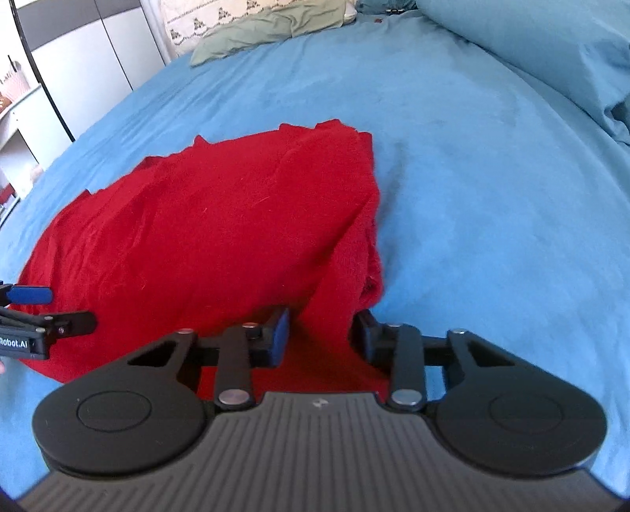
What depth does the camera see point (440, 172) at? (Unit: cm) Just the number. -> 18.4
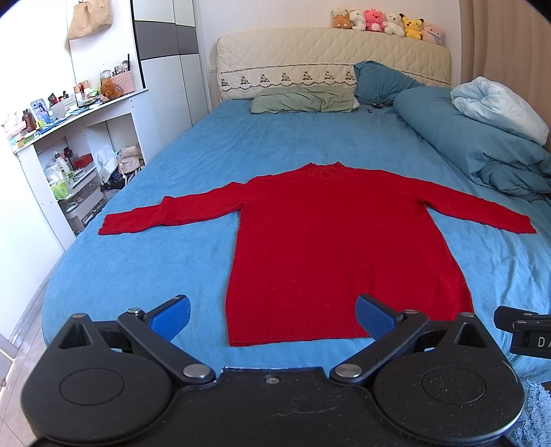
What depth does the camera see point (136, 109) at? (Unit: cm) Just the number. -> 101.2
